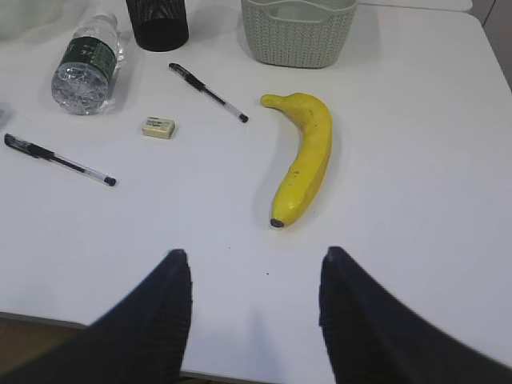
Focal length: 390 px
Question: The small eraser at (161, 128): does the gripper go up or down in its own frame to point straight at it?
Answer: Move the gripper down.

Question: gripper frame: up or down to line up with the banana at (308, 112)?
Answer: The gripper should go down.

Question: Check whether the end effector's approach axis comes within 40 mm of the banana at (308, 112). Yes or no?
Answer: No

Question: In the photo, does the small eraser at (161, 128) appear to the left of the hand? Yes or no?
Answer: Yes

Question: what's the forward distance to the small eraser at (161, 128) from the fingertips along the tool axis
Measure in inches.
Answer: Approx. 13.4 in.

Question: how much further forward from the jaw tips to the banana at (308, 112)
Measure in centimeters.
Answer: Around 33.0 cm to go.

